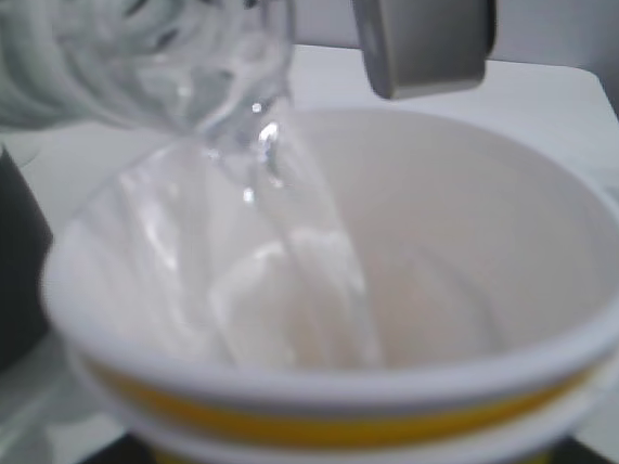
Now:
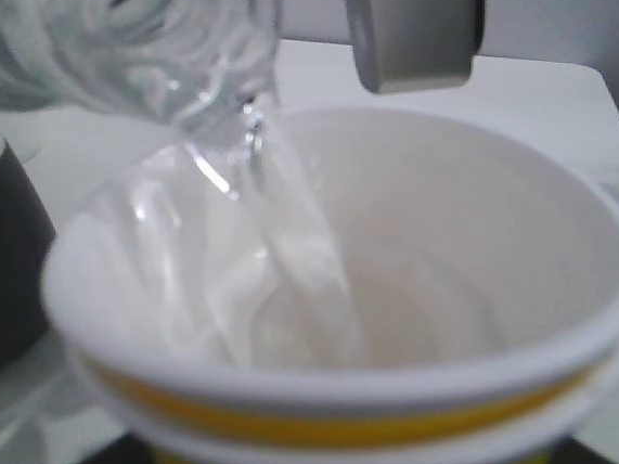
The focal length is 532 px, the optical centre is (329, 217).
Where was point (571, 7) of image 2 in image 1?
[569, 10]
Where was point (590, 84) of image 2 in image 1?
[587, 87]
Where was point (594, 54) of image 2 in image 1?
[591, 58]
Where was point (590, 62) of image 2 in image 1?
[586, 65]
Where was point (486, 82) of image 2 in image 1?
[484, 85]
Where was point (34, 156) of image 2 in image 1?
[31, 160]
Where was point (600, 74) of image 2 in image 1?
[596, 77]
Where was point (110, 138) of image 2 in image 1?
[109, 140]
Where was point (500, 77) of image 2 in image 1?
[498, 80]
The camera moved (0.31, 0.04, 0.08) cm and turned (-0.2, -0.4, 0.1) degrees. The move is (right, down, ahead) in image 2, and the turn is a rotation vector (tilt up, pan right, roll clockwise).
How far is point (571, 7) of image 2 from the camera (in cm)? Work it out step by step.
Match in image 1: (569, 10)
Lens distortion: small
Corrected for the turn = (569, 10) rotated by (0.2, 0.4, -0.1) degrees = (573, 7)
Parallax in x = 573 - 571 = 2 px, too small to triangulate
Estimated depth: about 53.1 cm
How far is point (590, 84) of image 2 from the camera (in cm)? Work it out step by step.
Match in image 1: (587, 87)
Lens distortion: small
Corrected for the turn = (587, 87) rotated by (0.2, 0.4, -0.1) degrees = (592, 84)
Parallax in x = 592 - 590 = 2 px, too small to triangulate
Estimated depth: about 50.8 cm
